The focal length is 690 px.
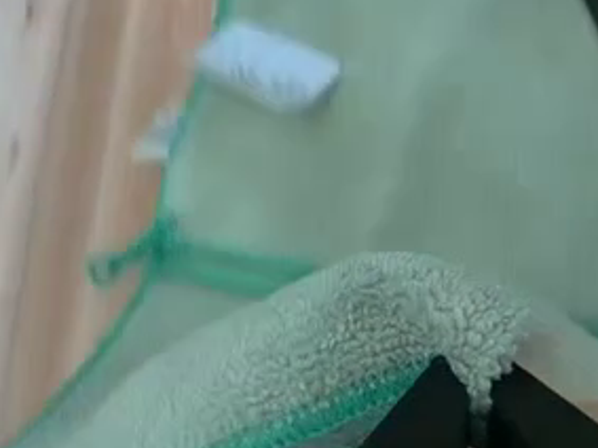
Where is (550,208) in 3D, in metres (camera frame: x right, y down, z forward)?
(0.080, -0.005, 0.210)

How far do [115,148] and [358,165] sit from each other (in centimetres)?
10.9

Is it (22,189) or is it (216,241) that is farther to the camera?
(22,189)

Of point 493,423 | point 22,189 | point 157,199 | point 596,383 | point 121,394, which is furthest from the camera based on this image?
point 22,189

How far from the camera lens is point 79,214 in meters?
0.29

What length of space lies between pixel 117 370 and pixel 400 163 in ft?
0.42

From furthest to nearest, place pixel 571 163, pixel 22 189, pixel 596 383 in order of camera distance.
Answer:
pixel 22 189, pixel 571 163, pixel 596 383

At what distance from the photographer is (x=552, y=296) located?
201mm

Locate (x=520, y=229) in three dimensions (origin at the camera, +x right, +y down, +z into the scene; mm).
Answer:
(71, 2, 212)

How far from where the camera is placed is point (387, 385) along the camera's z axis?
11.4cm

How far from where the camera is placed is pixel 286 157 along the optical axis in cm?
26.0

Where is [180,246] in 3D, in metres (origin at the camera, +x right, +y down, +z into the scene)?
(-0.043, 0.009, 0.266)

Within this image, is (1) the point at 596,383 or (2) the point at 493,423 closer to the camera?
(2) the point at 493,423

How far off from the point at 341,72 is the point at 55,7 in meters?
0.16

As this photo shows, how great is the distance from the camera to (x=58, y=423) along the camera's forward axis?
0.26 meters

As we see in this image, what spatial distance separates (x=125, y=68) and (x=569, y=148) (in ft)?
0.63

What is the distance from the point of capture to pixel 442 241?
0.728 ft

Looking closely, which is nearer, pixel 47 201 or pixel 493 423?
pixel 493 423

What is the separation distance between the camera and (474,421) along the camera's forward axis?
87 millimetres

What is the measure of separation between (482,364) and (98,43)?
0.895 feet

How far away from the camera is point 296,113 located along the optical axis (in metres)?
0.27

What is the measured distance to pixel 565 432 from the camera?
0.234ft

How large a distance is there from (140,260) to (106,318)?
0.081ft
